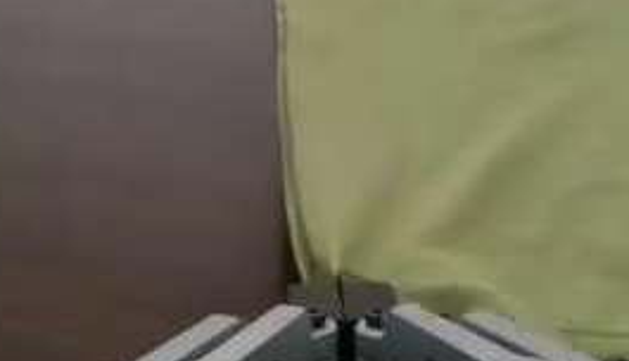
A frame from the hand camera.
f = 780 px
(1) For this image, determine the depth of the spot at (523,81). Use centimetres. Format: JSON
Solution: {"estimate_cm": 39.7}
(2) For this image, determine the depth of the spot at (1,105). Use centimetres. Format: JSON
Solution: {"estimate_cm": 30.9}
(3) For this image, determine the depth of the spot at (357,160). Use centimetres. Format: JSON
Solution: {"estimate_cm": 32.8}
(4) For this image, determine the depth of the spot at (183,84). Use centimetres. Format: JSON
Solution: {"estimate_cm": 34.3}
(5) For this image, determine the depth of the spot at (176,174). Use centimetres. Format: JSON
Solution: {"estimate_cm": 30.2}
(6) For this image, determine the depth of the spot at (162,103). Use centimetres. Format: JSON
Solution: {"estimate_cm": 33.1}
